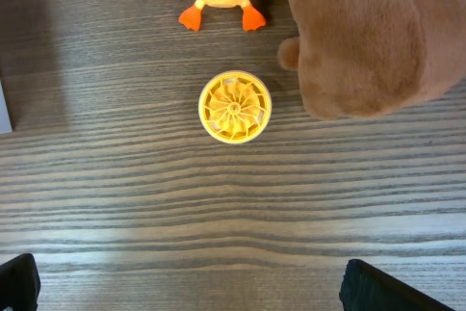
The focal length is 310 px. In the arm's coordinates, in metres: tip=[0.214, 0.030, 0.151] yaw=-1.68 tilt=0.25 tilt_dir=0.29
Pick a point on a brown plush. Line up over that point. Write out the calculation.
Brown plush: pixel (381, 52)
Going straight down, the gripper lands at: (216, 159)
Offset right in the image: about 0.085 m
Offset up in the image: about 0.073 m
Image right, in the arm's axes = (cos(yaw), sin(yaw)) = (cos(-1.68), sin(-1.68)) = (-0.109, -0.994)
Image up, in the arm's axes = (-sin(yaw), cos(yaw)) = (0.994, -0.109)
Move = offset right * image right + offset up * image up = 0.085 * (-0.109, -0.994) + 0.073 * (0.994, -0.109) = (0.063, -0.092) m
New position = tip + move = (0.214, 0.030) + (0.063, -0.092) = (0.277, -0.062) m
Distance to move = sqrt(0.063^2 + (-0.092)^2) = 0.112 m
Lined up before moving (within 0.02 m)? 0.112 >= 0.02, so no
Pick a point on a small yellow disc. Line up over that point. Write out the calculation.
Small yellow disc: pixel (235, 97)
Going straight down, the gripper lands at: (216, 159)
Offset right in the image: about 0.014 m
Offset up in the image: about 0.049 m
Image right, in the arm's axes = (cos(yaw), sin(yaw)) = (cos(-1.68), sin(-1.68)) = (-0.109, -0.994)
Image up, in the arm's axes = (-sin(yaw), cos(yaw)) = (0.994, -0.109)
Move = offset right * image right + offset up * image up = 0.014 * (-0.109, -0.994) + 0.049 * (0.994, -0.109) = (0.047, -0.019) m
New position = tip + move = (0.214, 0.030) + (0.047, -0.019) = (0.261, 0.011) m
Distance to move = sqrt(0.047^2 + (-0.019)^2) = 0.051 m
Lined up before moving (within 0.02 m)? 0.051 >= 0.02, so no
